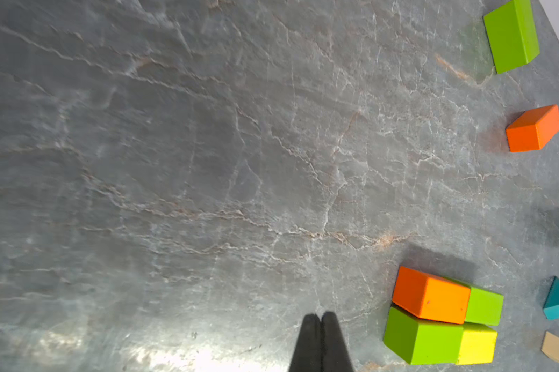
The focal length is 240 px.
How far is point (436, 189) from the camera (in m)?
0.227
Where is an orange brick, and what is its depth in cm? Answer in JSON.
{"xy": [435, 298], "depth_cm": 18.5}
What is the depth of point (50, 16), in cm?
10.4
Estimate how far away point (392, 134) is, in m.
0.198
